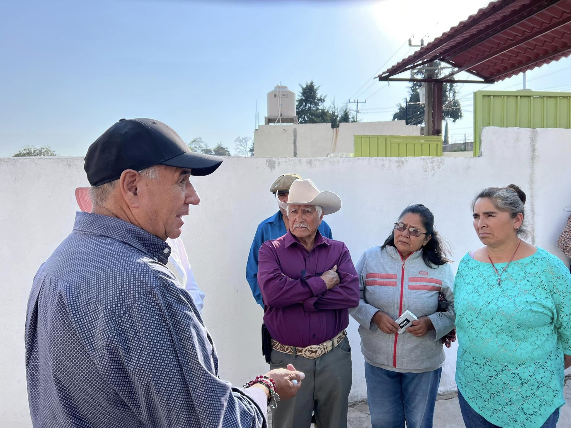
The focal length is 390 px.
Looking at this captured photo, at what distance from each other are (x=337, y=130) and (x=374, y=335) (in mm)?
14204

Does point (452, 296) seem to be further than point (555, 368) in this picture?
Yes

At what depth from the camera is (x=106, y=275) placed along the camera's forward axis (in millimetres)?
915

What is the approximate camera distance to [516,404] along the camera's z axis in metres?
1.98

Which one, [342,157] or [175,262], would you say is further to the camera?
[342,157]

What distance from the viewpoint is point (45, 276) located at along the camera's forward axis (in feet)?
3.23

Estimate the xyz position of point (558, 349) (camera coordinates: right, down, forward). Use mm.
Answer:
(1433, 713, 2041)

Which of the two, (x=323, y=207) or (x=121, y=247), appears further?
(x=323, y=207)

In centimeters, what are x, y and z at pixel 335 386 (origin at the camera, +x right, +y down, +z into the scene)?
(31, 107, 242)

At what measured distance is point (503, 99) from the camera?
3869 millimetres

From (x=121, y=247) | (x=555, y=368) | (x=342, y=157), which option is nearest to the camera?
(x=121, y=247)

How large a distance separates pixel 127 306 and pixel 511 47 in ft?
18.1

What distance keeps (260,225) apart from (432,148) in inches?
129

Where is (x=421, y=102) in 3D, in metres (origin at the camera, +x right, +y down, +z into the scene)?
(3.27, -2.68, 9.30)

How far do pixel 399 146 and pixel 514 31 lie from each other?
1.82m

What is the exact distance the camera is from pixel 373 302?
2.57 meters

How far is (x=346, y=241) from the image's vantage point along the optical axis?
3.49 m

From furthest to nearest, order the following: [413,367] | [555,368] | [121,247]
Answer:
[413,367] → [555,368] → [121,247]

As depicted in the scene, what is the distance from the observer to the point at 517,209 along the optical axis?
215 centimetres

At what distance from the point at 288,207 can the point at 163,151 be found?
1.63 meters

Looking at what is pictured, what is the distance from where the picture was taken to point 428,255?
259cm

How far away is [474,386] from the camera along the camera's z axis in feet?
6.94

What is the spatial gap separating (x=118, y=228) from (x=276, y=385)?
76 cm
